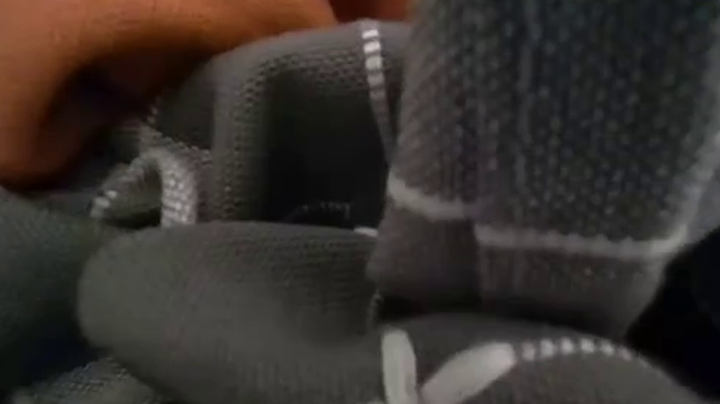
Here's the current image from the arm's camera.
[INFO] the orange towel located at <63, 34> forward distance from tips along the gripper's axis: 1.1 centimeters
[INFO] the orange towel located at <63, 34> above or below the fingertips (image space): Above
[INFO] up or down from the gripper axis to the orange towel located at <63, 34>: Up
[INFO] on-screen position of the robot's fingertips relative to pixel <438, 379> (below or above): Above
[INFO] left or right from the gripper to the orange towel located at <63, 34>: Left
